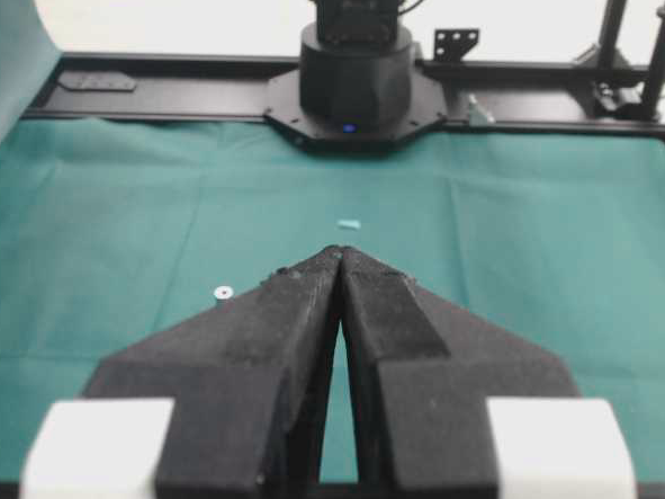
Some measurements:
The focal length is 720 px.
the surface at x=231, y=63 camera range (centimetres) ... 86.9
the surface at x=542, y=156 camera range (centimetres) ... 72.9
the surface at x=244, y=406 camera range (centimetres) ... 5.8
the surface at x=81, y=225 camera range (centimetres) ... 60.8
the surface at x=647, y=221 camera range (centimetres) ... 64.6
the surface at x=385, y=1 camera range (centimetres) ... 68.3
